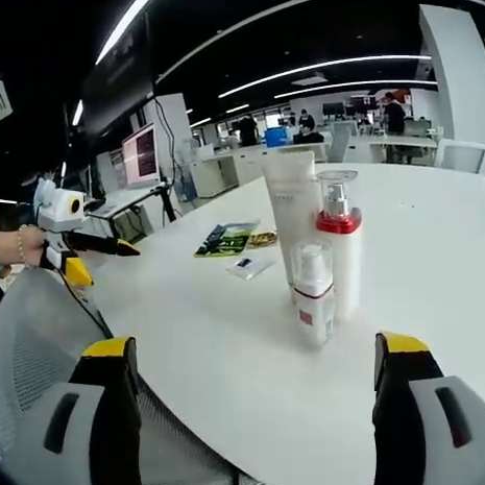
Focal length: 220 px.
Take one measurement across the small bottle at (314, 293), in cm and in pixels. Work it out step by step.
True size ≈ 3.4 cm
Endpoints: (294, 295), (333, 292)
Size in pixels = √((333 - 294)² + (295 - 292)²) = 39 px
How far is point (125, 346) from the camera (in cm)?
8.4
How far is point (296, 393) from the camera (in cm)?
17.1
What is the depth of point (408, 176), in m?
0.683
